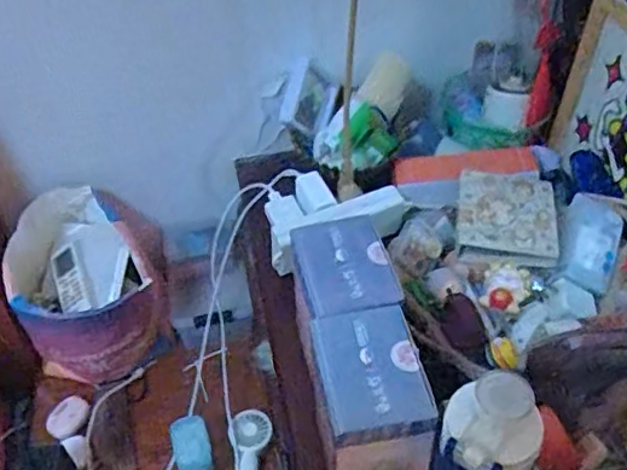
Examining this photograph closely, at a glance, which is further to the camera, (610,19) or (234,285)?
(234,285)

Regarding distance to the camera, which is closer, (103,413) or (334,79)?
(334,79)

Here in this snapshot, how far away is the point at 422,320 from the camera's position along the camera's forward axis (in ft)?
2.338

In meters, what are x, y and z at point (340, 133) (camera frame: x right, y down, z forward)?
(0.034, -0.129, 0.869)

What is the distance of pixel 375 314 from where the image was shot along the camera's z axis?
59.6 cm

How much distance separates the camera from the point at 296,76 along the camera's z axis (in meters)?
0.919

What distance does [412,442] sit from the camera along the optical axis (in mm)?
555

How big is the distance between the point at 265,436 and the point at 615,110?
23.76 inches

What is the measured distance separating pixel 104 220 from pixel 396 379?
0.626 metres

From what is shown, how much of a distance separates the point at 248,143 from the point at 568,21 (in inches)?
18.36

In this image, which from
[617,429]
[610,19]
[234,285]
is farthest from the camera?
[234,285]

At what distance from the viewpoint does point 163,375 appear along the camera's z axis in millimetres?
1046

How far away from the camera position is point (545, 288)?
0.748 metres

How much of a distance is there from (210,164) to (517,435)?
698mm

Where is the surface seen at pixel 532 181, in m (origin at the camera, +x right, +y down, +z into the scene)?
(0.261, -0.064, 0.822)

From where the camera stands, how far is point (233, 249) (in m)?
0.999

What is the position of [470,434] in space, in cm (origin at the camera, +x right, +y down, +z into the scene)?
(11.2, 14.2, 49.2)

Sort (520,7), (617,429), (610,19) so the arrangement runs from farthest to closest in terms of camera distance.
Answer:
(520,7)
(610,19)
(617,429)

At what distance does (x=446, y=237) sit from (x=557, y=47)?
30.0 cm

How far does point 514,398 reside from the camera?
0.491 m

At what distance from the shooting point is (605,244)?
76.3 cm

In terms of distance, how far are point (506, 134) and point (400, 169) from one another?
174 millimetres

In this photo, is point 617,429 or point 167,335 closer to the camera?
point 617,429
